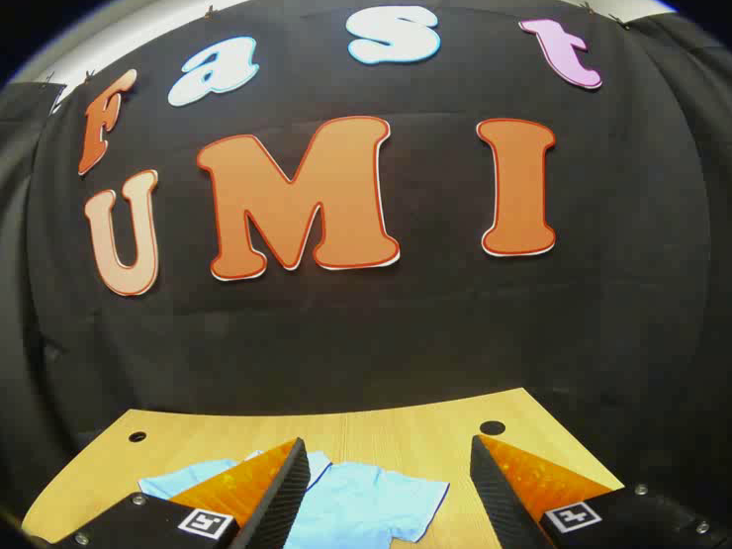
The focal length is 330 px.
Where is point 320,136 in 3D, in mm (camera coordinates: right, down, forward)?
(-83, -281, 515)

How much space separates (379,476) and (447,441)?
0.147 m

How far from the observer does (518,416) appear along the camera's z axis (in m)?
0.507

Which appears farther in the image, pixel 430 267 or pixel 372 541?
pixel 430 267

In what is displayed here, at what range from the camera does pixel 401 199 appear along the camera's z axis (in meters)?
0.536

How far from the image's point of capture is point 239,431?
57.9cm

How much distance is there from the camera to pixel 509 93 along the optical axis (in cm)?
49.2

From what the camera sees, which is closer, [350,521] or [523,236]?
[350,521]

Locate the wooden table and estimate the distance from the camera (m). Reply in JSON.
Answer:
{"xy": [438, 428], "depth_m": 0.526}

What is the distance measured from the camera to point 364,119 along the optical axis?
0.511m

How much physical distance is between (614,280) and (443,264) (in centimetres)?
38.9

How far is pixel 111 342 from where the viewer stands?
0.601m

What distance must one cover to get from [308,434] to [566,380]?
58.9 centimetres

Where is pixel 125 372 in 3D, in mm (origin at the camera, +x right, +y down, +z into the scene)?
(-633, 262, 613)

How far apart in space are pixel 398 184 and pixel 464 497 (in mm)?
569

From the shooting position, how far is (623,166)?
48.9cm

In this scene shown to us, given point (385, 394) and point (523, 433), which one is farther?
point (385, 394)

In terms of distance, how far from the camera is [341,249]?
0.551 meters
